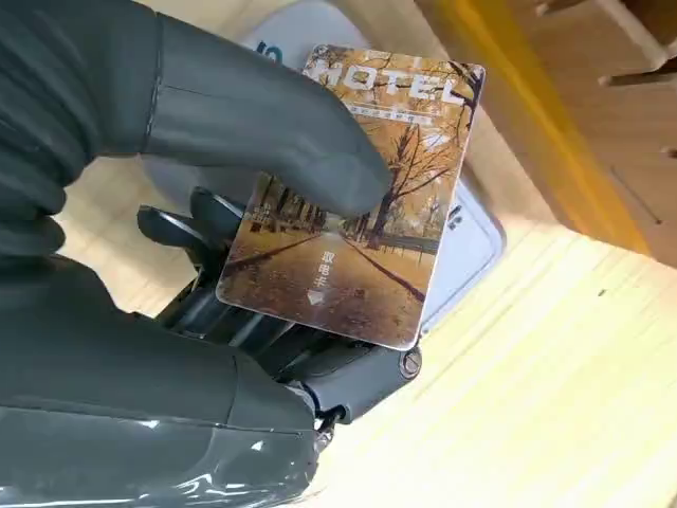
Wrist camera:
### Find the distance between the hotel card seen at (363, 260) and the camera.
12.2 cm

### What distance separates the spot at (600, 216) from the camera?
18.2 cm

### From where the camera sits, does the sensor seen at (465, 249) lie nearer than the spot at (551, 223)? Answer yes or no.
yes

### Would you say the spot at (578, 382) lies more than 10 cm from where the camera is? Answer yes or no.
yes

